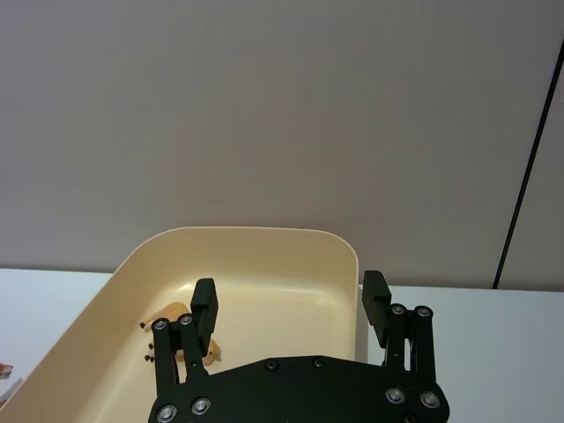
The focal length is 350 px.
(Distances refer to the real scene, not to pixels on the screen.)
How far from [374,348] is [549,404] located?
143mm

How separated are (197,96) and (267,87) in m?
0.066

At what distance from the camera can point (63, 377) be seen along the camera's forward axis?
301 millimetres

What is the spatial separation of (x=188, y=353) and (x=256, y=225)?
10.22 inches

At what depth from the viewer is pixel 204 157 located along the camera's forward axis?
35.1 centimetres

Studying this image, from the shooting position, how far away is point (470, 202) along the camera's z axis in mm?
325

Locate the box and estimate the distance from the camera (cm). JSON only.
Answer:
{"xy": [255, 233], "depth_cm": 38.5}

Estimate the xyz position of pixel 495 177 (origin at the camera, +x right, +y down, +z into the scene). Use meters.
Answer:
(0.189, -0.030, 0.306)

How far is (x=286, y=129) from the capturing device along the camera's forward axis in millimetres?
316

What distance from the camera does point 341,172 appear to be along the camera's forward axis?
0.332m

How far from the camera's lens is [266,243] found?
38.8 cm

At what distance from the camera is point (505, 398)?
28.8 centimetres

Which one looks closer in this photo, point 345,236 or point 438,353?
point 438,353

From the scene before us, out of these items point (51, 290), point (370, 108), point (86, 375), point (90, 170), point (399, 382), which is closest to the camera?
point (399, 382)

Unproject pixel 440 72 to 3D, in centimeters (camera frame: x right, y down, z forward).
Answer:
(12.0, -10.7, 26.3)

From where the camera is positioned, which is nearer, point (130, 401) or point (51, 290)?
point (130, 401)

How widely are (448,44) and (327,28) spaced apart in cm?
9.0

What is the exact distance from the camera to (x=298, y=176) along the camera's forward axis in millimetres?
344
